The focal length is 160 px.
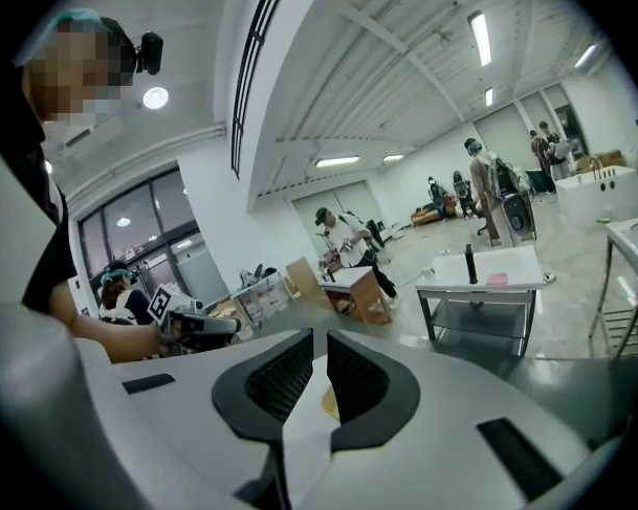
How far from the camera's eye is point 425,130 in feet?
10.255

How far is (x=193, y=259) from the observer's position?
10.078 ft

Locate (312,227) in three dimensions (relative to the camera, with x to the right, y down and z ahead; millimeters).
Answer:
(-175, -758, 4365)

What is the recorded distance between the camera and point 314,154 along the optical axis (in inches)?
111.81

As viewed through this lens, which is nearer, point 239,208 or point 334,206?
point 239,208

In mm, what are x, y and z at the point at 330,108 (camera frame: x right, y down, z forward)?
(163, -2006, 1707)

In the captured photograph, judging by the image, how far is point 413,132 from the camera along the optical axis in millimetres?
3140

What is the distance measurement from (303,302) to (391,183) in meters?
5.559

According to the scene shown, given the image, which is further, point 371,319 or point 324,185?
point 324,185

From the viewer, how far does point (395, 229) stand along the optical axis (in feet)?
16.982

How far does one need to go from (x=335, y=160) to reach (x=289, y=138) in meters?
1.112

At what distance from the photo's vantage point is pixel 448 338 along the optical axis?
93.2cm

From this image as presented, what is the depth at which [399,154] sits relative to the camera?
13.384ft

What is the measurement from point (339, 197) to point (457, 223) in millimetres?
3514

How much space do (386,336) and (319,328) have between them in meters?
0.907

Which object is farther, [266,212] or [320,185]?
[320,185]

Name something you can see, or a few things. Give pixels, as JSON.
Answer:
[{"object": "container", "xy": [330, 403]}]

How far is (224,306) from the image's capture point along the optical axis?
276.3 cm
